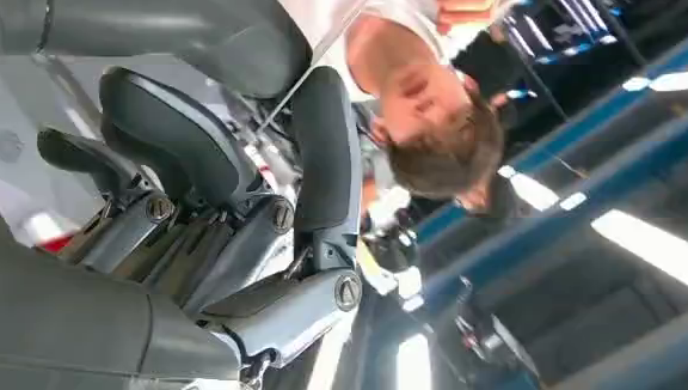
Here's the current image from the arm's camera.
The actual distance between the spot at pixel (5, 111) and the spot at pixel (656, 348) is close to 2607 millimeters.
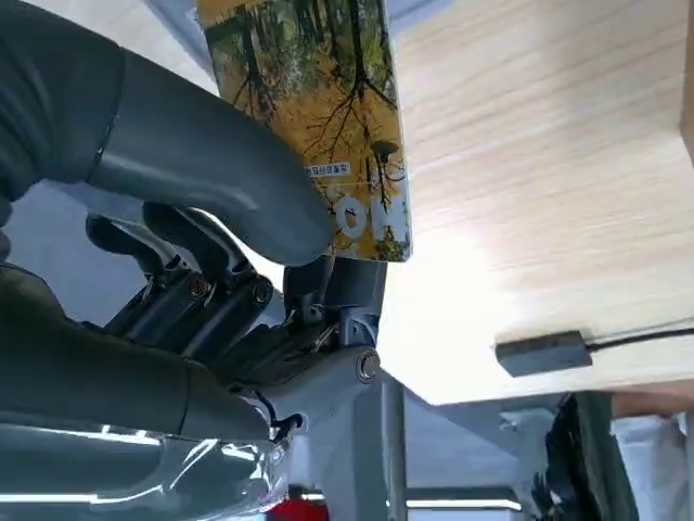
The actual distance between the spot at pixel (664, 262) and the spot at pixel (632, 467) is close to 651 millimeters.
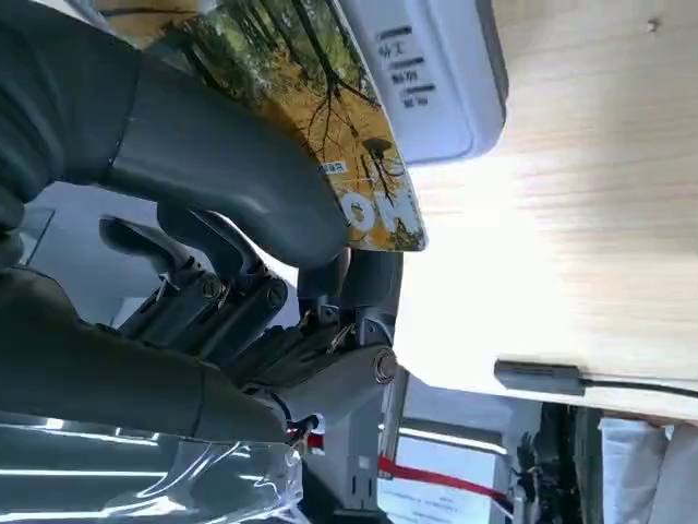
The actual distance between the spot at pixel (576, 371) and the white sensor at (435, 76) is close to 355 millimeters.
